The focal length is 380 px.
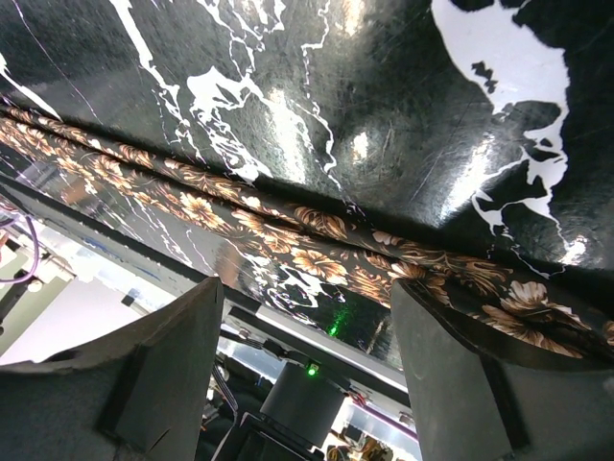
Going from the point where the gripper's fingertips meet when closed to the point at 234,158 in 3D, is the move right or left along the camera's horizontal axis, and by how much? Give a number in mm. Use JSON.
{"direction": "left", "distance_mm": 27}

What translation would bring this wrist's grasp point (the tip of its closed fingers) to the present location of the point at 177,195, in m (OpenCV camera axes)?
(-0.064, -0.038, 0.034)

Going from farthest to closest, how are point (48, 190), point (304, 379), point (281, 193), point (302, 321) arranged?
point (48, 190) → point (304, 379) → point (302, 321) → point (281, 193)

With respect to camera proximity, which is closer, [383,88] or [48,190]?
[383,88]

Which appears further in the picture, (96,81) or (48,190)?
(48,190)

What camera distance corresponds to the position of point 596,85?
0.06 meters

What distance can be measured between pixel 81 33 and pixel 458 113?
12.4 centimetres

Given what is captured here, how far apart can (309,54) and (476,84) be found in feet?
0.12

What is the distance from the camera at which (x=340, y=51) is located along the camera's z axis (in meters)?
0.08

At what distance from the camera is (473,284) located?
12.0 centimetres

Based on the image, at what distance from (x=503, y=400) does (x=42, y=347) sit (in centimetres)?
328.6

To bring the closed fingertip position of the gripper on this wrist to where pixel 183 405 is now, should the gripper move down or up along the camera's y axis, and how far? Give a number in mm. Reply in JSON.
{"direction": "down", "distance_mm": 27}

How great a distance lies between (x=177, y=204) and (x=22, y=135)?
137mm

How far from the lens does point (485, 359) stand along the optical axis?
0.07 metres

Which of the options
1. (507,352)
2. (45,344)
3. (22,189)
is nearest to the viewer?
(507,352)

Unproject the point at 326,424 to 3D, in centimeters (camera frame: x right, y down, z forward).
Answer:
(1.4, 16.5, 32.6)

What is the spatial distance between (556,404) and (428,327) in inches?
2.04

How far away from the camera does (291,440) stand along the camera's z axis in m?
0.31

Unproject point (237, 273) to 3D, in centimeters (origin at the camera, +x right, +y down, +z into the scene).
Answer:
(-5.2, 2.8, 26.9)

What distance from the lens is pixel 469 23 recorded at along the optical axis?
0.209 ft

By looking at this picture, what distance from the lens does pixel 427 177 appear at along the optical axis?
98 millimetres

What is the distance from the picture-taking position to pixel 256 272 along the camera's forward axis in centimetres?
24.3

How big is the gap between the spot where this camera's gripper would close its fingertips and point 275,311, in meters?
0.18

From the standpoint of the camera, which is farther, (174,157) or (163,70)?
(174,157)

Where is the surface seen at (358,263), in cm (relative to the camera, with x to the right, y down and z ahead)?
(1.8, 1.1, 14.3)

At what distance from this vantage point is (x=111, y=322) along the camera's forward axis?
2731mm
